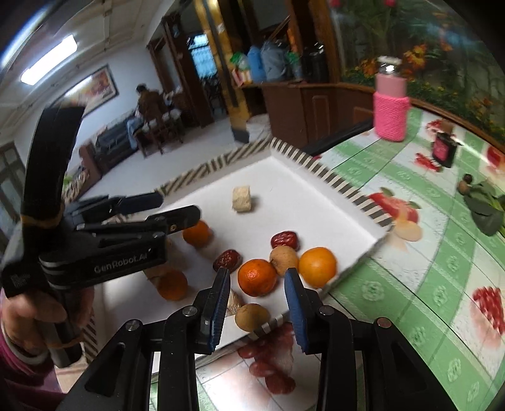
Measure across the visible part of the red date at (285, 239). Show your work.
Real size ≈ 2.7 cm
Edges: (271, 238), (298, 241)
Apparent size = √((298 - 271)² + (241 - 238)²) = 27 px
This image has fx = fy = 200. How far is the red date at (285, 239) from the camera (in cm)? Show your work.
Distance = focal length × real size / apparent size = 200 × 2.7 / 27 = 20.0 cm
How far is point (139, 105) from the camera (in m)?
2.21
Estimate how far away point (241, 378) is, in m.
0.12
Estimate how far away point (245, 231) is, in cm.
22.0
